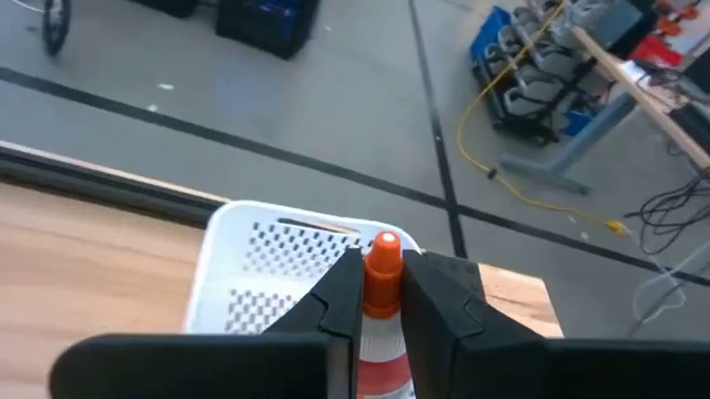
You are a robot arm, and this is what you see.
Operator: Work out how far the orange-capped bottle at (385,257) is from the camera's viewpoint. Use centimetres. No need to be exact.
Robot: The orange-capped bottle at (385,257) sits about 10 cm away.
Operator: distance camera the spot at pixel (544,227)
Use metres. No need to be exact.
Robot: Approximately 2.00 m.
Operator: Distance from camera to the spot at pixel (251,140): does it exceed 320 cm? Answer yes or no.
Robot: No.
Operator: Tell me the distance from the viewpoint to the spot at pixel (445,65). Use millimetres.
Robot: Its depth is about 2928 mm.
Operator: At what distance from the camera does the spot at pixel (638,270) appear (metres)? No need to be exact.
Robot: About 2.04 m from the camera.
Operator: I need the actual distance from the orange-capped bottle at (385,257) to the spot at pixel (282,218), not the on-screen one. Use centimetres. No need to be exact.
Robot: Looks like 8 cm.
